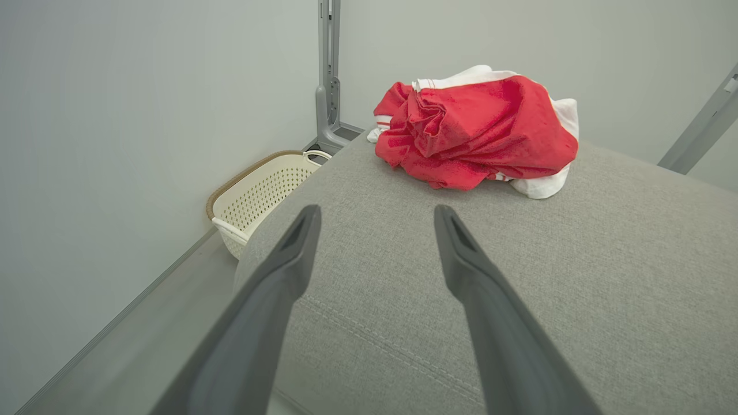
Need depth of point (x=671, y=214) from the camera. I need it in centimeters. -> 33.2 cm
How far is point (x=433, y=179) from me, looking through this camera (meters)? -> 0.317 m
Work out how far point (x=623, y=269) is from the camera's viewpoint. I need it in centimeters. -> 26.6 cm
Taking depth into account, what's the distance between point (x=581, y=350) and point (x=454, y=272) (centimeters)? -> 22.2 cm
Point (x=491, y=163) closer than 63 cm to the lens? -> yep
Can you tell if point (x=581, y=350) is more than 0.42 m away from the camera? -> nope
